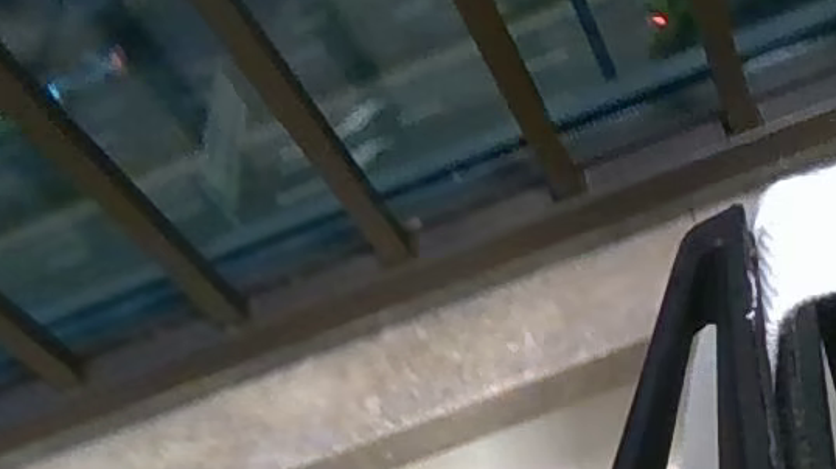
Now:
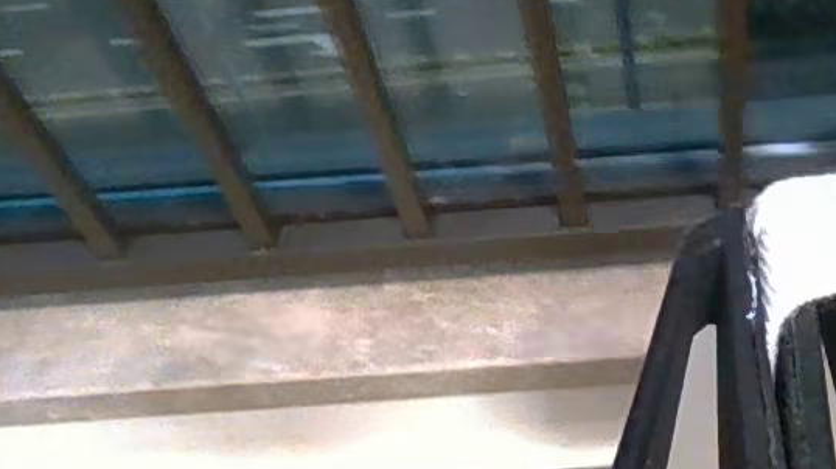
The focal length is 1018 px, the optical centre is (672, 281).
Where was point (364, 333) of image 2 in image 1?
[371, 391]
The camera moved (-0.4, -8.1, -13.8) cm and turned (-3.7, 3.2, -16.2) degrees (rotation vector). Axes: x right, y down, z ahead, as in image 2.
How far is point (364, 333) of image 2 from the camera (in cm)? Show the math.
In image 1: (371, 391)
Lens distortion: small
Without the rotation = (371, 391) rotated by (3.7, -3.2, 16.2) degrees = (300, 229)
Parallax in y = 229 - 333 = -104 px
Pixels from centre = 229 - 281 = -52 px
Depth = (focal length × move down - pixels from centre × move ahead) / parallax = (1018 × (-8.1) - (-52) × (-13.8)) / (-104) = (-8245.8 - 717.6) / (-104) = -8963.4 / (-104) = 86.2 cm
